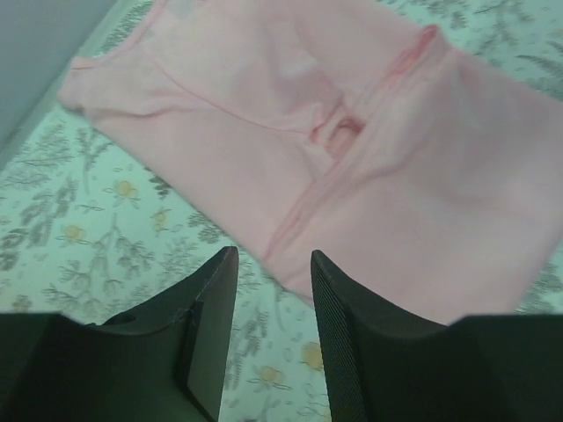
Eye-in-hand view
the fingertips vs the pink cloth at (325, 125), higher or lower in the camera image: lower
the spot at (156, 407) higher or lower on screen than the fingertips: lower
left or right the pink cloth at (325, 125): right
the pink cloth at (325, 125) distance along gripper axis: 6 inches
